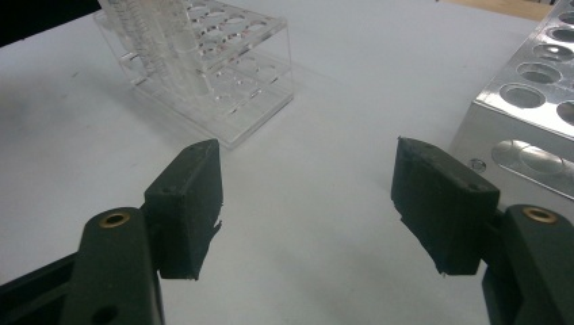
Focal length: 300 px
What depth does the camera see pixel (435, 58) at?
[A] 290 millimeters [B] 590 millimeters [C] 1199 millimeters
A
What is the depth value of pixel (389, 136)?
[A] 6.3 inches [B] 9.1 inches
B
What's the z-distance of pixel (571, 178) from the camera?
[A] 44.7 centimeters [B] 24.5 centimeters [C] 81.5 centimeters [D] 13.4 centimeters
D
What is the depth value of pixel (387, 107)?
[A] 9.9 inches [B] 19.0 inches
A
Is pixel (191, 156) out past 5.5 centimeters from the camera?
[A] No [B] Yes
B
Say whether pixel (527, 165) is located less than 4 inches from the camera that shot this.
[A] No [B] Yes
A
